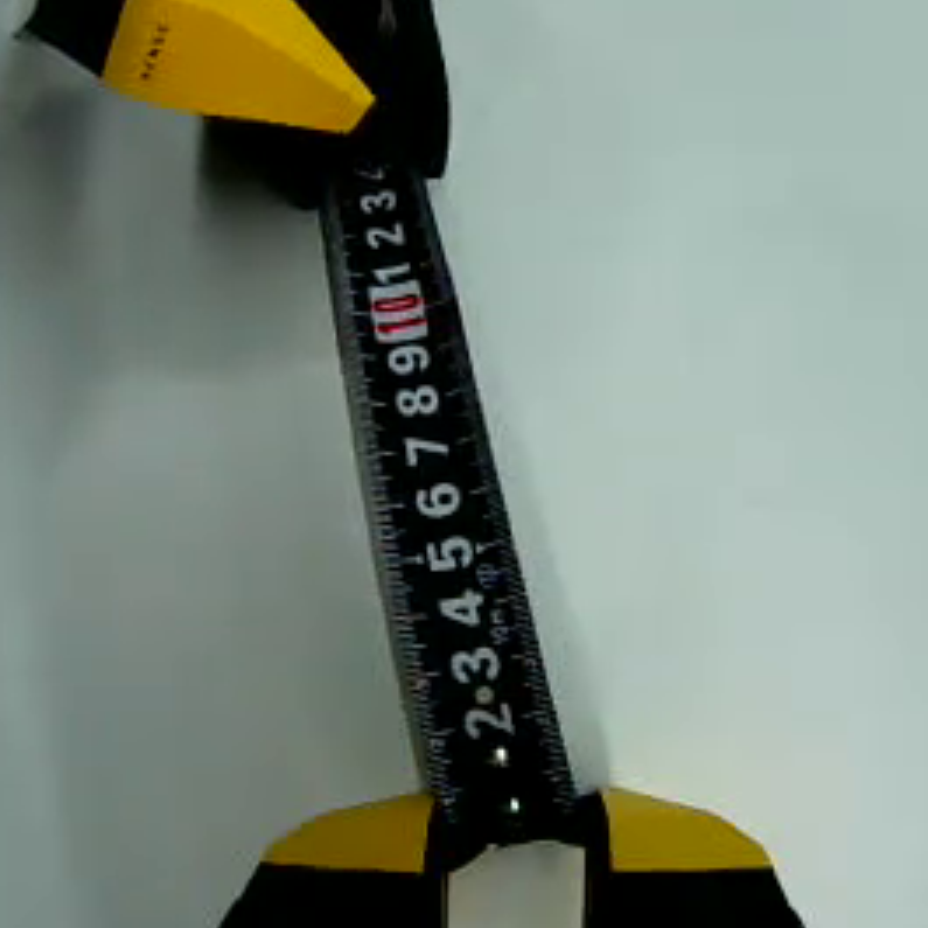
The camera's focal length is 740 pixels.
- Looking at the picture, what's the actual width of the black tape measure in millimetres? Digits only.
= 22
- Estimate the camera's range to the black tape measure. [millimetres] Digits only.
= 116
